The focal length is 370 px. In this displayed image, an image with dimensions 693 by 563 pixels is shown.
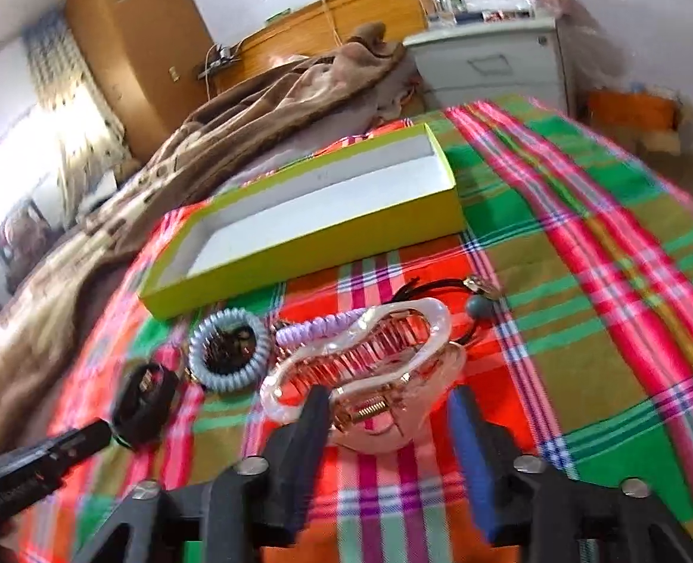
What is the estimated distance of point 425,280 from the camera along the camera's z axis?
21.3 centimetres

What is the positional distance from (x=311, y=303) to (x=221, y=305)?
9.0 cm

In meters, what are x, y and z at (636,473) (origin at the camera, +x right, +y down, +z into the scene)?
(0.105, 0.070, 0.089)

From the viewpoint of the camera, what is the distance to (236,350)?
0.705 feet

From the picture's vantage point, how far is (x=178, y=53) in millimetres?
1706

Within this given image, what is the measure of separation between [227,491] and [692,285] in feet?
0.735

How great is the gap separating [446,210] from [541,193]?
78mm

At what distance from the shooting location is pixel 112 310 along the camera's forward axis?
0.381m

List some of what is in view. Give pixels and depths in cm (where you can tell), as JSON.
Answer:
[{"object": "cloth", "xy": [659, 321], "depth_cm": 12.8}, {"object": "empty yellow-green box", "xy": [331, 242], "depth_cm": 24.5}, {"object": "black band", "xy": [145, 398]}, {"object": "lilac coil tie", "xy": [319, 330]}, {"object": "light blue coil ring", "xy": [229, 351]}]

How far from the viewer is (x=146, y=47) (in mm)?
1561

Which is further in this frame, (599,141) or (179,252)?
(179,252)

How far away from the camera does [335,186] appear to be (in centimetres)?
36.6

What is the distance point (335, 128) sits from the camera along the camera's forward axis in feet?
2.470

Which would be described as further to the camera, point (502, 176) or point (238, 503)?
point (502, 176)

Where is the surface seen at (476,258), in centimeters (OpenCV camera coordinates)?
(7.7, -1.4, 20.8)

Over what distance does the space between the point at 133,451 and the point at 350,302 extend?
183mm

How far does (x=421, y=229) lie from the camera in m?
0.235
